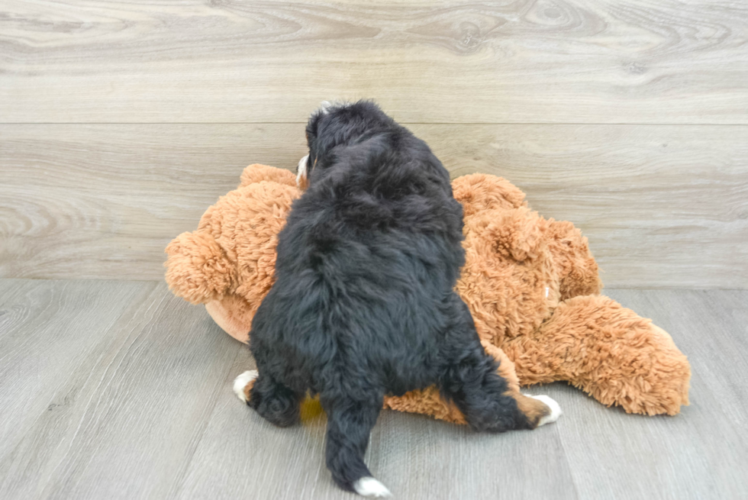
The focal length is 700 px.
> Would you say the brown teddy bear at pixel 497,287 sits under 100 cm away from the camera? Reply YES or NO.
YES
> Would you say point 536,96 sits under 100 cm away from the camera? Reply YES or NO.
YES
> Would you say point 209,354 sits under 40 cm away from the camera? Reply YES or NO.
NO
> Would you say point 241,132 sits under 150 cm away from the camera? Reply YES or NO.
YES
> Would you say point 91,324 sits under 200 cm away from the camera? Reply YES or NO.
YES
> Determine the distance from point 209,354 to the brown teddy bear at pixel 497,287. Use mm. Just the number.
297
